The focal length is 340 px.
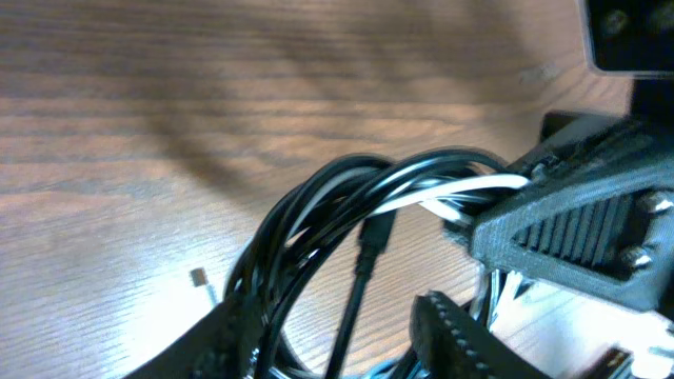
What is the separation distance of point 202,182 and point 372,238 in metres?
0.144

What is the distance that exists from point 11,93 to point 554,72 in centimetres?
49.8

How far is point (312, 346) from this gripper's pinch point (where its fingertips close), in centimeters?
18.7

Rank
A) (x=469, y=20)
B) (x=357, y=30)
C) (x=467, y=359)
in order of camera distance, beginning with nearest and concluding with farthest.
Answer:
(x=467, y=359) → (x=357, y=30) → (x=469, y=20)

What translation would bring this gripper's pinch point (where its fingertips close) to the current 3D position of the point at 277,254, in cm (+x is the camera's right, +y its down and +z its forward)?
(-1.8, -1.4, 0.8)

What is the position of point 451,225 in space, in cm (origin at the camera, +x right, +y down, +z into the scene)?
(3.9, 1.3, 12.0)

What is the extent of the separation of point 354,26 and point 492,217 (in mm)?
212

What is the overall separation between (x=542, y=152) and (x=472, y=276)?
25.2cm

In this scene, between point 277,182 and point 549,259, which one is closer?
point 549,259

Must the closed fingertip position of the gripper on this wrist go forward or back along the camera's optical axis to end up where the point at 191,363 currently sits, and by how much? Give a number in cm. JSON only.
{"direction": "back", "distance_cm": 3.5}

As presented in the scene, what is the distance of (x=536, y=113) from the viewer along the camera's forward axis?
39.6 cm

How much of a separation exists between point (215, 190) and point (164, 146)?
0.128 feet

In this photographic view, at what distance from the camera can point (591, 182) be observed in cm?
10.7

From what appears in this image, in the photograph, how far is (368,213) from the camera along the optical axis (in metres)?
0.106

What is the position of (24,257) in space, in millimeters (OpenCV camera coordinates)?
(-161, 35, 173)

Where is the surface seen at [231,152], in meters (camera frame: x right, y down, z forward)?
(-0.071, -0.025, 0.223)

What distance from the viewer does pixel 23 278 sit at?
173 millimetres

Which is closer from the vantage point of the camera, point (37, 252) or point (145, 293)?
point (37, 252)

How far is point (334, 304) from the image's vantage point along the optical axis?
26.8 centimetres

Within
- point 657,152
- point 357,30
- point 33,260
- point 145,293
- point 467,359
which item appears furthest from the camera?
point 357,30

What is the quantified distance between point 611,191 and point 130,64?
234 mm

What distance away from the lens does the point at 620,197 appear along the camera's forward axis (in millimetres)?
113

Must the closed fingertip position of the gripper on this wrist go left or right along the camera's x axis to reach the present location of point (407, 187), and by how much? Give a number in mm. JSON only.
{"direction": "right", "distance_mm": 22}

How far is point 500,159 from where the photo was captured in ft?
1.202

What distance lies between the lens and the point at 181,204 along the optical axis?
8.25 inches

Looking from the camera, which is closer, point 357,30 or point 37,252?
point 37,252

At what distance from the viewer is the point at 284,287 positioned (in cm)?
10.7
